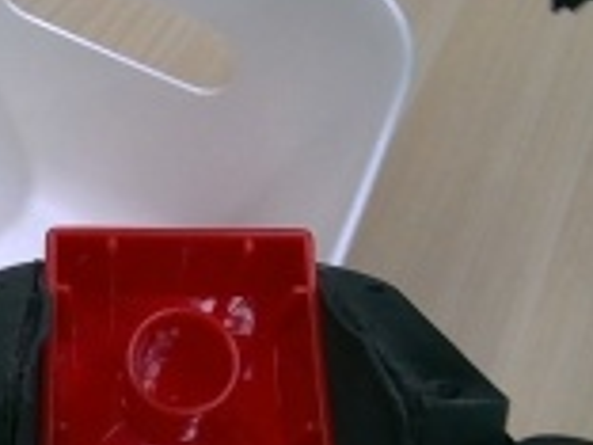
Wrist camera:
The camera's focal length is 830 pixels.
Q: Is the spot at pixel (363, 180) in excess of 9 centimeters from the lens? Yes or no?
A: yes
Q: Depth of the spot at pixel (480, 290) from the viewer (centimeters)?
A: around 36.1 centimeters
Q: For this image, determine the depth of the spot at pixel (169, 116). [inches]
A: around 10.8 inches
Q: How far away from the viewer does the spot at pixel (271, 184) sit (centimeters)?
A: around 27.4 centimeters
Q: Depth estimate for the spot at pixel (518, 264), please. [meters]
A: around 0.374 meters
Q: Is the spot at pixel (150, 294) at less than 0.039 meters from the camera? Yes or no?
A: no
